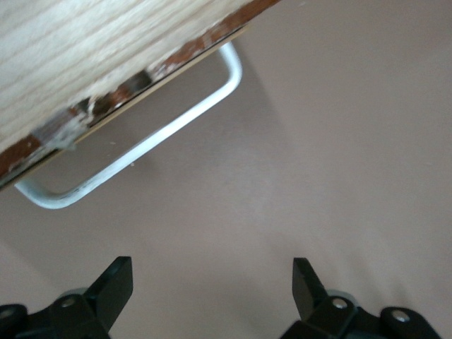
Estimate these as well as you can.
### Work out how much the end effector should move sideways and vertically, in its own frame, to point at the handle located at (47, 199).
107 millimetres to the left, 43 millimetres up

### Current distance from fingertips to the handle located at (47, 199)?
117 millimetres

